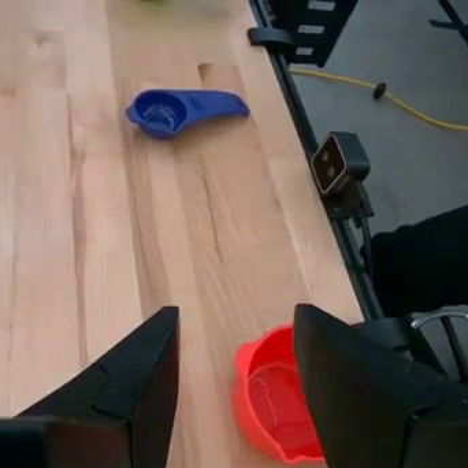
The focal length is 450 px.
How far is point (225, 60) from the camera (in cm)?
50.3
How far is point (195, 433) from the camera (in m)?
0.301
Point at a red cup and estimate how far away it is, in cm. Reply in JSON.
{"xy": [273, 416], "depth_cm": 31.4}
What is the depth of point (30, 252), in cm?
34.4
